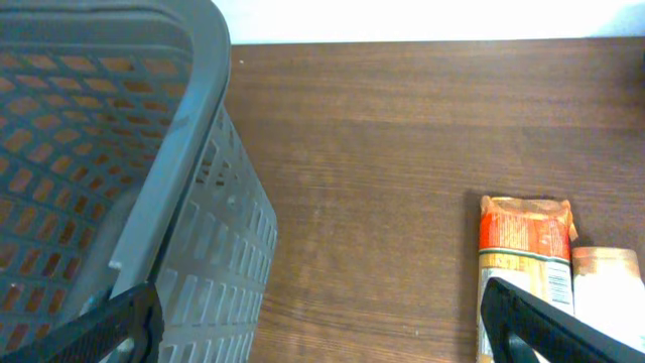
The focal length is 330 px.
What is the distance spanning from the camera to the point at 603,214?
360 millimetres

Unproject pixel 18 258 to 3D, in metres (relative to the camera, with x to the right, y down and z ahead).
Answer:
(-0.313, 0.078, 0.333)

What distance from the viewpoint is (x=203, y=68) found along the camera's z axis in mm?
153

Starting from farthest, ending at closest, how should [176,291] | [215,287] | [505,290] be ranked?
[215,287] → [176,291] → [505,290]

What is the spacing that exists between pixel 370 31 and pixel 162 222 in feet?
1.565

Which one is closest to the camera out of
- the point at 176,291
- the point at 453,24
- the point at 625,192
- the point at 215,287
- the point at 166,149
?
the point at 166,149

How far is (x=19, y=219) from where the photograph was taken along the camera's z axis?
32.9cm

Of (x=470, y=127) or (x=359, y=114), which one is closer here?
(x=470, y=127)

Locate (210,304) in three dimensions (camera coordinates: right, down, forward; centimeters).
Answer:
(-7.5, 8.0, 21.5)

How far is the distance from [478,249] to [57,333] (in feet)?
1.249

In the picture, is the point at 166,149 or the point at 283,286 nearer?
the point at 166,149

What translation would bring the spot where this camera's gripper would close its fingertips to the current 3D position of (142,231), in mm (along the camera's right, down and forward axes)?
(-67, -15, 27)

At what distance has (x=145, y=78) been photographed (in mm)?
252

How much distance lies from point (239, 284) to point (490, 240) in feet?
0.840

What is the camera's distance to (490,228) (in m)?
0.347

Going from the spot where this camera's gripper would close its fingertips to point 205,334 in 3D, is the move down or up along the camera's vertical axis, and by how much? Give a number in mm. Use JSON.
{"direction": "down", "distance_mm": 66}

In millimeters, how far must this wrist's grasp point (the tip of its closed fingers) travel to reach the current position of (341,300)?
293

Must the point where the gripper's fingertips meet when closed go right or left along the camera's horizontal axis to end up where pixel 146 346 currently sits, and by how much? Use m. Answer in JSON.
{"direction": "left", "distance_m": 0.048}

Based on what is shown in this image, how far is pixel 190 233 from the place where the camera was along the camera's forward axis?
17.7cm

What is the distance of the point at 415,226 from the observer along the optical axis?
0.390m

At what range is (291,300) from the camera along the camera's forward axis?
37.8 cm

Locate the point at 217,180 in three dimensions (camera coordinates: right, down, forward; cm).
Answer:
(-6.6, -0.1, 20.3)

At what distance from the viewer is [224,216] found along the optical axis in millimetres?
221

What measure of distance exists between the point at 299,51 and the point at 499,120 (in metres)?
0.320

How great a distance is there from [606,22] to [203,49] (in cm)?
54.1

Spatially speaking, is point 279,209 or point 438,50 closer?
point 279,209

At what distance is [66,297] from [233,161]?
33.0 cm
